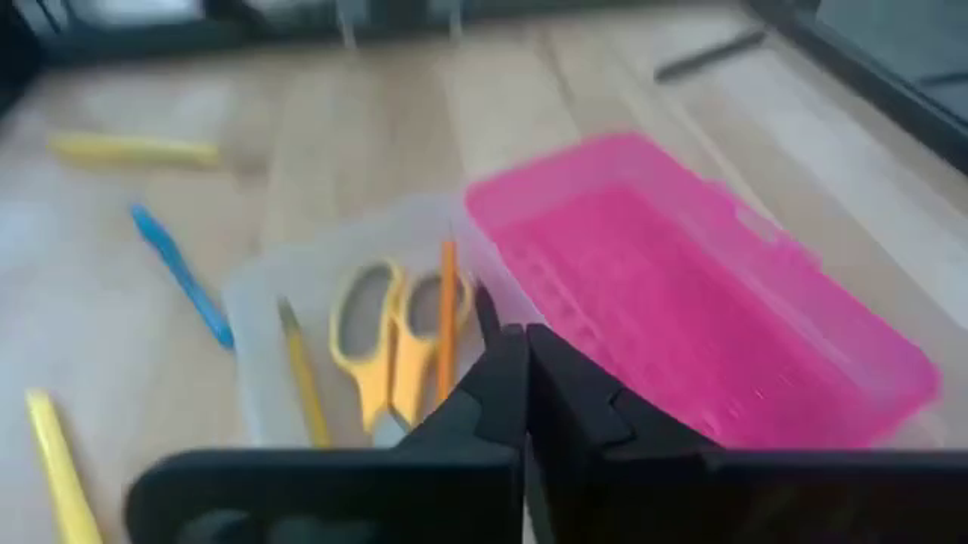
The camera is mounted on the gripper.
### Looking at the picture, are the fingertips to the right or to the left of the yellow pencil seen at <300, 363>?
Right.

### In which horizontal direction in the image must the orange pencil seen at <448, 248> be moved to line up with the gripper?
Right.

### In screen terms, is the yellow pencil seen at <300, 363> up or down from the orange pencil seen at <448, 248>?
Down.

